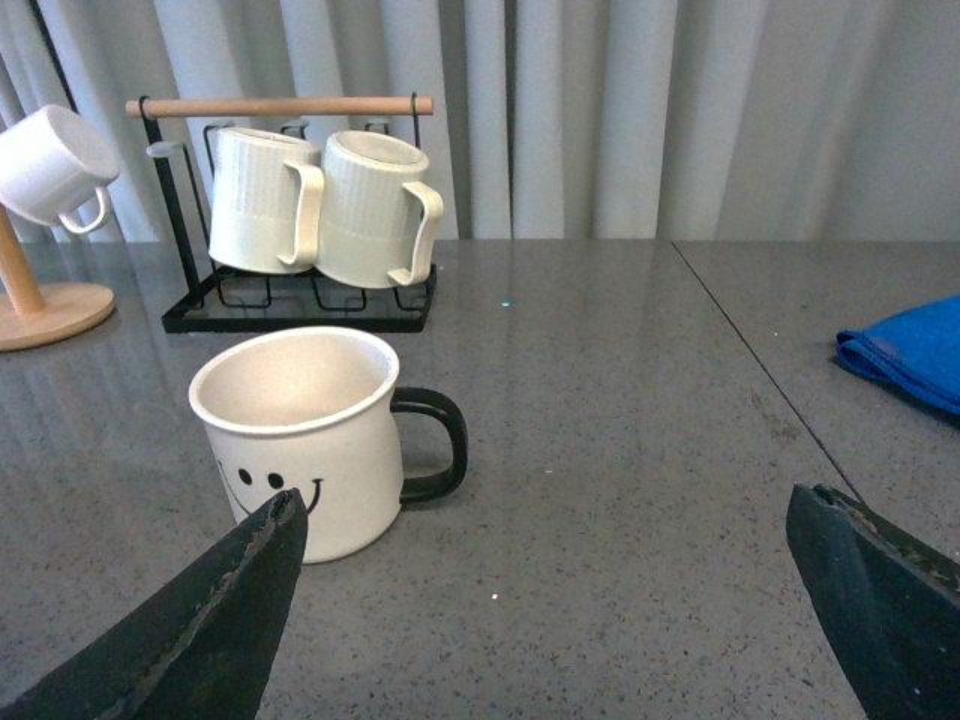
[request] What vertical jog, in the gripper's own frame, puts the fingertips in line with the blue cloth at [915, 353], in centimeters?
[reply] Down 12.2 cm
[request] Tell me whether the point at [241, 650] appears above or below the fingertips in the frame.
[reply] Below
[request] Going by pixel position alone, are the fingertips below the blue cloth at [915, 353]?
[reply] Yes
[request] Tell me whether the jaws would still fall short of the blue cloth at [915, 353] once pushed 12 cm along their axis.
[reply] Yes
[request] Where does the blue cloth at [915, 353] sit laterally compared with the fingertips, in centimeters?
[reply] Right 28.4 cm
